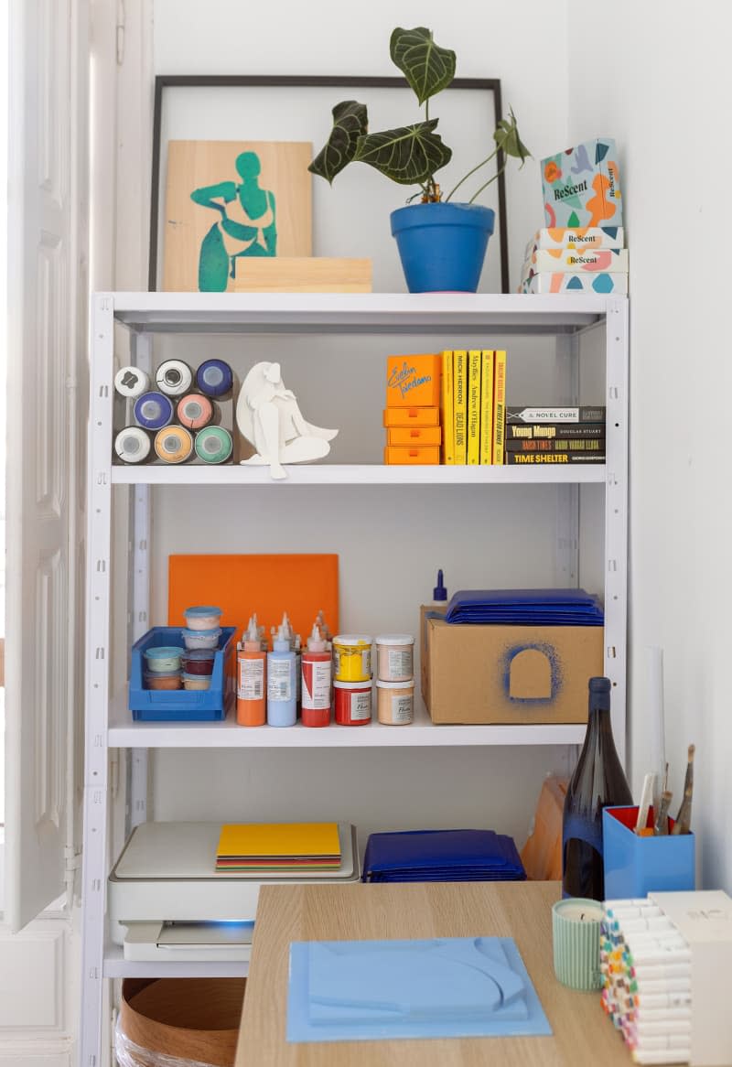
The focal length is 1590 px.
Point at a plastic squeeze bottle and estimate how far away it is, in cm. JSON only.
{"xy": [251, 679], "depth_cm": 259.9}
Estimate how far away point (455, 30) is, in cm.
295.5
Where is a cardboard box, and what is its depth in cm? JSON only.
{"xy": [508, 671], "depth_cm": 258.5}
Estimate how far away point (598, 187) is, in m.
2.59
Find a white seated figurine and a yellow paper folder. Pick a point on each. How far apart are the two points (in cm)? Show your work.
White seated figurine: at (276, 423), depth ≈ 256.8 cm
Yellow paper folder: at (278, 840), depth ≈ 270.2 cm
Gap across the image ≈ 70.1 cm
Depth gap = 270.2 - 256.8 = 13.4 cm
Total distance = sqrt(gap across the image^2 + depth gap^2) = sqrt(70.1^2 + 13.4^2) = 71.4 cm
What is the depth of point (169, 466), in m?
2.57
